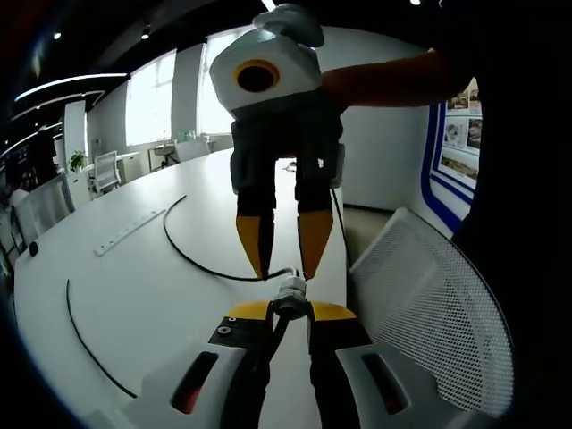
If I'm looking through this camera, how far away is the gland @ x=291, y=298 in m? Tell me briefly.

Close to 0.114 m.

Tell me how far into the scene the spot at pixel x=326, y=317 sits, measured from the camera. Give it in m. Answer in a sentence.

I'd say 0.088 m.

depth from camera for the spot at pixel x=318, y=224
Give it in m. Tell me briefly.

Roughly 0.124 m.

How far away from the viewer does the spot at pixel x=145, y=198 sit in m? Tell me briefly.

Depth: 0.615 m.

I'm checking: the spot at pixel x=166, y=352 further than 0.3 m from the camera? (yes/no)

no

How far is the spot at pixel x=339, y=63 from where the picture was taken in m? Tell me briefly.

Around 1.723 m.

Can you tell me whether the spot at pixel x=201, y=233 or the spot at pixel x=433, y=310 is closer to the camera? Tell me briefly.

The spot at pixel x=433, y=310, I think.

